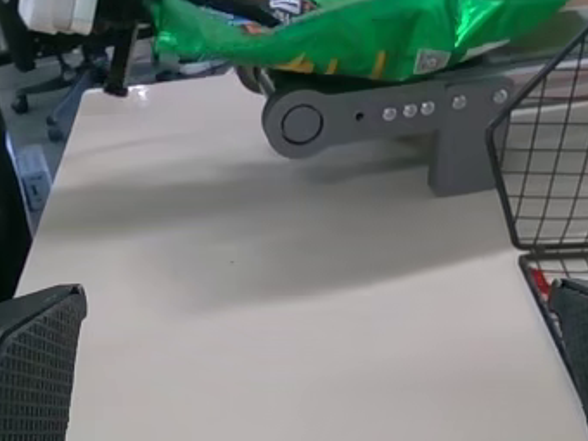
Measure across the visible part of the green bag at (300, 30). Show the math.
Real size ≈ 19.0 cm
Edge pixels: (158, 34), (537, 24)
Apparent size = √((537 - 158)² + (34 - 24)²) = 379 px
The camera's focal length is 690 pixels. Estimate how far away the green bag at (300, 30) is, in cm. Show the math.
Distance = focal length × real size / apparent size = 690 × 19.0 / 379 = 34.6 cm
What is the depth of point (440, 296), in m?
0.33
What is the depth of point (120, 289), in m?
0.35
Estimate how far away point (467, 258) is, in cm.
34.8
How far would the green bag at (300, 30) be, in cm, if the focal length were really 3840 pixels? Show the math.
Distance = focal length × real size / apparent size = 3840 × 19.0 / 379 = 192.5 cm
